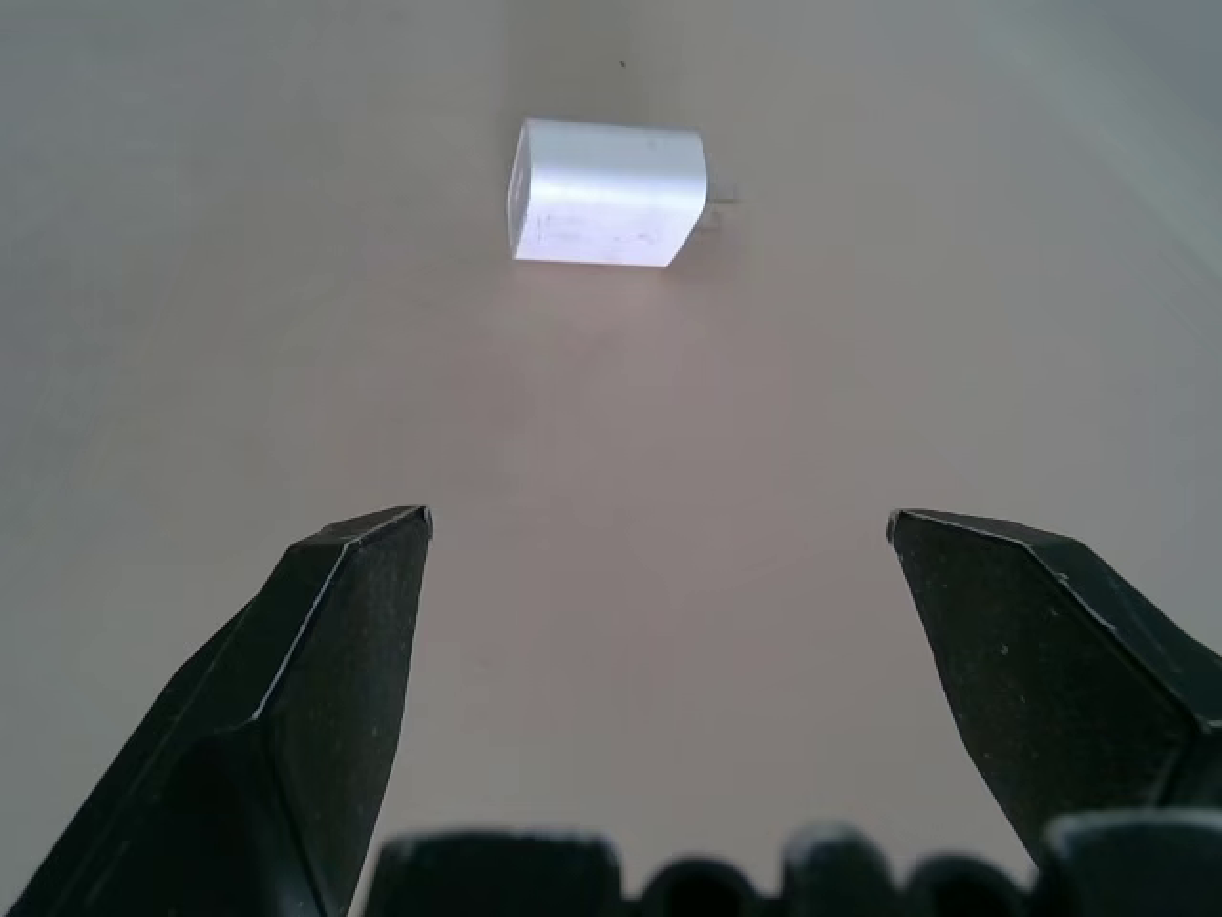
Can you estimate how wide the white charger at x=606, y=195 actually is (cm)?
3.8 centimetres
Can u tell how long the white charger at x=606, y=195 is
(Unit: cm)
5.5 centimetres
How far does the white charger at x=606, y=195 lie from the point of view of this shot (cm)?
19.8 centimetres
